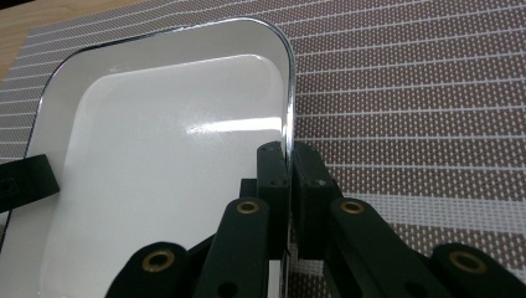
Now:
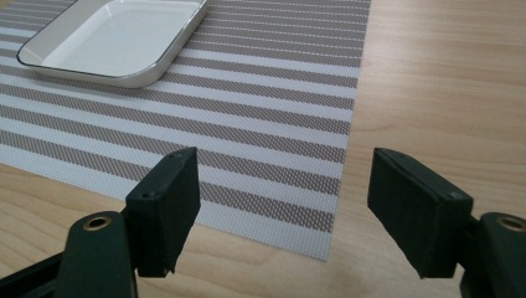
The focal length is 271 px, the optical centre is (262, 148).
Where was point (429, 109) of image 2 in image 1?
out of view
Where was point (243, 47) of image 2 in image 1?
[445, 169]
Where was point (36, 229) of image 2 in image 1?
out of view
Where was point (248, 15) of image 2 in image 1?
[400, 65]
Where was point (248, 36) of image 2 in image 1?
[438, 131]
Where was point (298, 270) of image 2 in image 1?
out of view
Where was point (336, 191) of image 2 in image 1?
out of view
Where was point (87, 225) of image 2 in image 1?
on the gripper
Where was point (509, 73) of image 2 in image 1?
out of view
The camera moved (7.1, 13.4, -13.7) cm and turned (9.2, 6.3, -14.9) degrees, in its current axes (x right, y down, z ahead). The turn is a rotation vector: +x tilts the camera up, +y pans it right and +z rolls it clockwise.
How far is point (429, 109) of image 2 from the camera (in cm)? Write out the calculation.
Match in image 1: out of view, so can't triangulate
Depth by eye ~ 18.3 cm
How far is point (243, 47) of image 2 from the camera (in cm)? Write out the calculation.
Match in image 1: (445, 169)
Lens distortion: small
With the camera's turn undone = (445, 169) rotated by (-9.2, -6.3, 14.9) degrees = (394, 252)
Disparity in y = 252 - 47 = 205 px
Pixels from centre = 252 - 148 = 104 px
Depth = (focal length * move down - pixels from centre * move ahead) / disparity = (271 * 13.4 - 104 * (-13.7)) / 205 = (3631.4 - (-1424.8)) / 205 = 5056.2 / 205 = 24.7 cm
